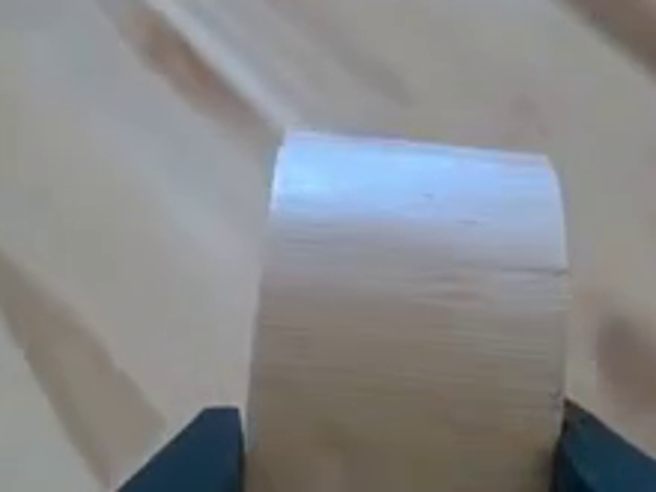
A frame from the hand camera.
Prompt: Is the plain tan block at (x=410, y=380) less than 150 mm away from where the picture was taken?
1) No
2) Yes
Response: 2) Yes

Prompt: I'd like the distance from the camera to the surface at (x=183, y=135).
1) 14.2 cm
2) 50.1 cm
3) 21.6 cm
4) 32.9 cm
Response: 4) 32.9 cm

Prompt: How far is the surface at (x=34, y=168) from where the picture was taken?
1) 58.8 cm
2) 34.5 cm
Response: 2) 34.5 cm

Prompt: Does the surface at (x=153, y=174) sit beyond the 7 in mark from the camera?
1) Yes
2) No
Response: 1) Yes

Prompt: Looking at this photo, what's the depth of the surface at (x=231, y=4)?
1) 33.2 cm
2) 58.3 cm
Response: 1) 33.2 cm

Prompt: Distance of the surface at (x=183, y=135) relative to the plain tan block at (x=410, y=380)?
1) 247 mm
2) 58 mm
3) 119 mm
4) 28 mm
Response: 1) 247 mm

